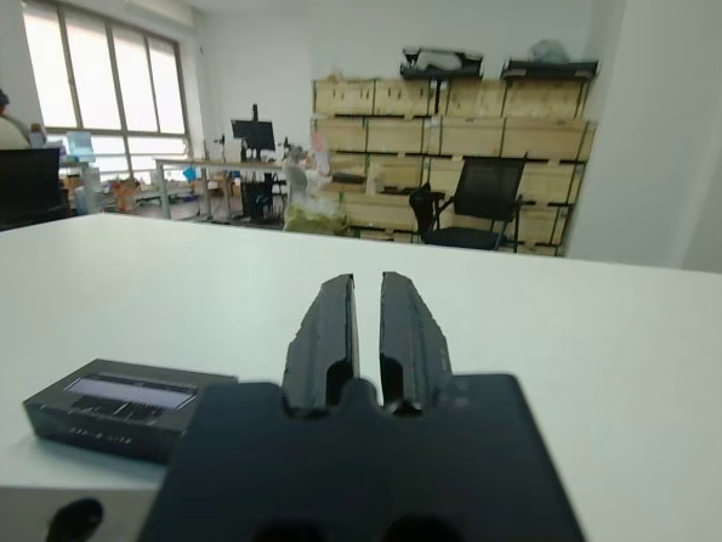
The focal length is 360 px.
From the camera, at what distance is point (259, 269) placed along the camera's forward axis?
1.789 feet

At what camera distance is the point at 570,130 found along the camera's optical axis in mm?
2453

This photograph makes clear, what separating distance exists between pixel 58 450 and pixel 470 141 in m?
2.858

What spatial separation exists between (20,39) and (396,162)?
11.587 feet

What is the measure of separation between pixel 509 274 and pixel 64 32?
540.7 centimetres

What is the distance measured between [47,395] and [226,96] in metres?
5.407

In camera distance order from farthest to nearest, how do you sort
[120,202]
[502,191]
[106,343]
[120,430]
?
[120,202], [502,191], [106,343], [120,430]

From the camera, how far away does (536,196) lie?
8.409 feet

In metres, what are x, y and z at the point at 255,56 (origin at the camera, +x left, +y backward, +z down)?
(1.271, -4.573, -2.576)

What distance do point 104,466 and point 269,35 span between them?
17.037 ft

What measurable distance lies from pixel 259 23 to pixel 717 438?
5.392 metres

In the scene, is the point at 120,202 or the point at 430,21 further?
the point at 120,202

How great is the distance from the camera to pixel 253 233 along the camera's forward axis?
0.774m

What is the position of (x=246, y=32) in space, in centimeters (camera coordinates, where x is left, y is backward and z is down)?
(136.8, -456.4, -285.7)

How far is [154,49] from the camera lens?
4.994 metres

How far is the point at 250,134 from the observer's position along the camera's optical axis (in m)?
3.942

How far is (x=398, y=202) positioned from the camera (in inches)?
112.88

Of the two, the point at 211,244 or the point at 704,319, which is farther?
the point at 211,244

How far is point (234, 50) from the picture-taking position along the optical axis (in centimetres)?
468.9

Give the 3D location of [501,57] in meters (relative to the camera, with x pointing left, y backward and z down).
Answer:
(-1.139, -3.009, -1.716)

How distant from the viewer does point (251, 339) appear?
1.116 ft

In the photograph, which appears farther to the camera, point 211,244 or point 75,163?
point 75,163

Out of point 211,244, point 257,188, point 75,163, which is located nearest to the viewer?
point 211,244
